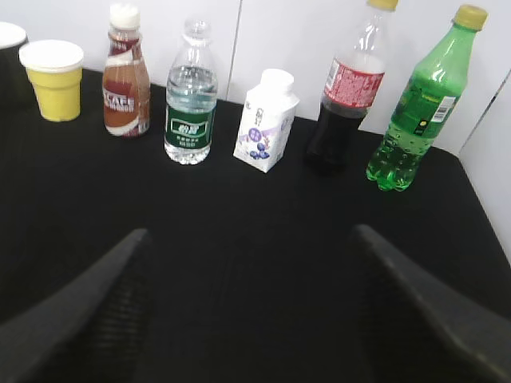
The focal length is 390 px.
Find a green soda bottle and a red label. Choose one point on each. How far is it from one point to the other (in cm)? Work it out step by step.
Green soda bottle: pixel (415, 99), depth ≈ 45.1 cm
Red label: pixel (342, 99), depth ≈ 45.7 cm
Gap in the image plane ≈ 8.1 cm
Depth gap = 45.7 - 45.1 = 0.6 cm
Straight-line distance = √(gap in the image plane² + depth gap²) = √(8.1² + 0.6²) = 8.1 cm
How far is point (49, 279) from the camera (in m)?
0.332
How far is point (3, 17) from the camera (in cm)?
61.0
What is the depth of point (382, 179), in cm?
52.7
